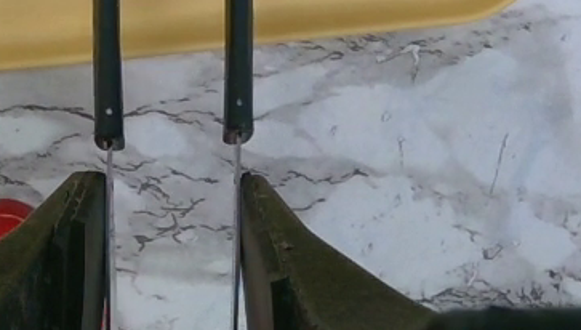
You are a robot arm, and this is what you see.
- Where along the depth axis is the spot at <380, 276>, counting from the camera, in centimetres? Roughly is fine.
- Approximately 26 centimetres
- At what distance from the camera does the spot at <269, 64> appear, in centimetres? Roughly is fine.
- Approximately 22 centimetres
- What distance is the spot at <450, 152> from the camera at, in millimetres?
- Approximately 252 millimetres
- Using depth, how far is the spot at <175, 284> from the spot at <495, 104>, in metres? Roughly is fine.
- Approximately 0.13 metres
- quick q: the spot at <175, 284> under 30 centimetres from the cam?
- Yes
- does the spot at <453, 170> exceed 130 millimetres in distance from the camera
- Yes
